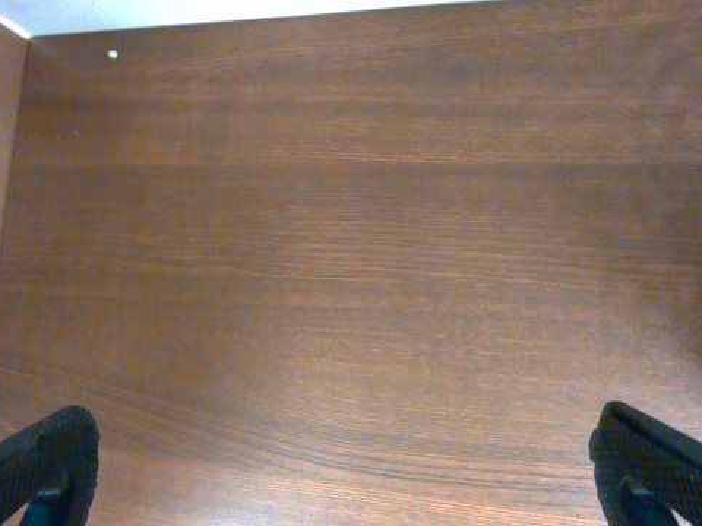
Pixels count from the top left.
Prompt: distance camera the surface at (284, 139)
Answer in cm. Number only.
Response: 44.4

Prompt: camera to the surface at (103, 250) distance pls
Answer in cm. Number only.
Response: 47.4

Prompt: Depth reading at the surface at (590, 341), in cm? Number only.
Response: 36.7

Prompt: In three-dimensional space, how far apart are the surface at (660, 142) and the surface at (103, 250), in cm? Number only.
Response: 51.1

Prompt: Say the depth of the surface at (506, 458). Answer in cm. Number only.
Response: 37.1

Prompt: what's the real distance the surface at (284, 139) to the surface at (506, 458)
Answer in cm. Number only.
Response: 33.5

